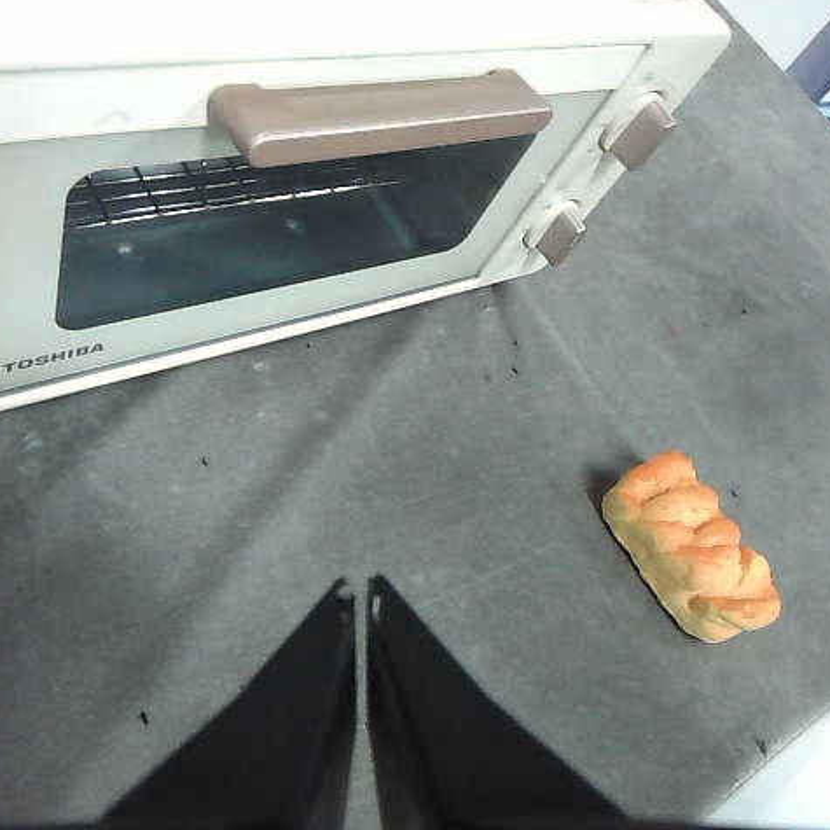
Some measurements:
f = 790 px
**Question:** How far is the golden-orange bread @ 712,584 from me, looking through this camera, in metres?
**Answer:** Approx. 0.411 metres.

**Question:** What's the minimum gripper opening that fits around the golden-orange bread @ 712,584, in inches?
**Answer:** Approx. 2.2 inches.

